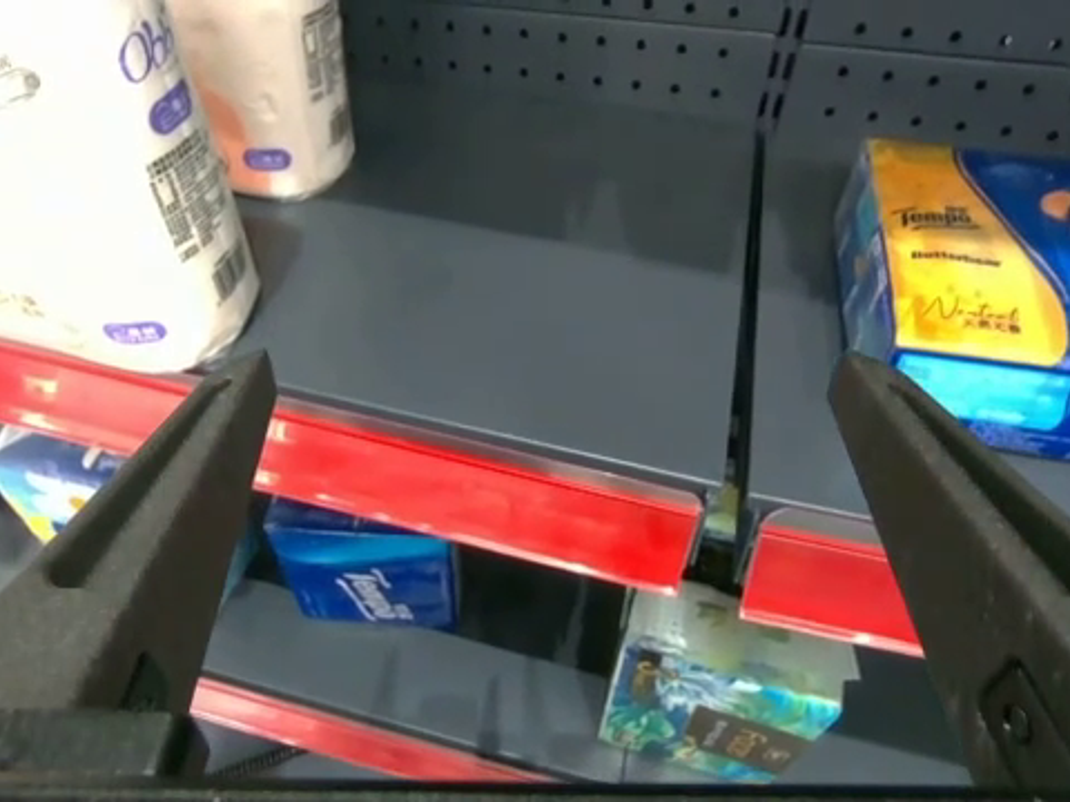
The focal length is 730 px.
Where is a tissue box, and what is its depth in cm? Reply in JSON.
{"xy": [725, 691], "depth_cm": 46.3}
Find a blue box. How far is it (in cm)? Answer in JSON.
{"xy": [1022, 263], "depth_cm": 28.0}
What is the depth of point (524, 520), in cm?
28.6
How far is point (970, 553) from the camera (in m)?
0.088
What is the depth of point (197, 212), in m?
0.277
